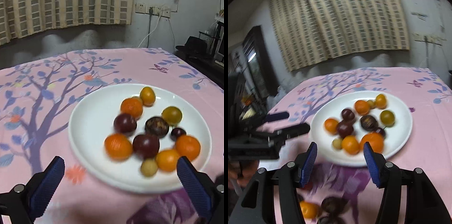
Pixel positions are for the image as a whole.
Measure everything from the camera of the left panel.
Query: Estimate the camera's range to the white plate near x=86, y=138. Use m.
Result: Around 0.245 m
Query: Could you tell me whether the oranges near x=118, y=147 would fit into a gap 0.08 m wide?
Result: Yes
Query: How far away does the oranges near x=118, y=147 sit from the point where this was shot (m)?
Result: Around 0.204 m
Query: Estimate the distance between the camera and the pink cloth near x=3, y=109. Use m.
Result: Around 0.288 m
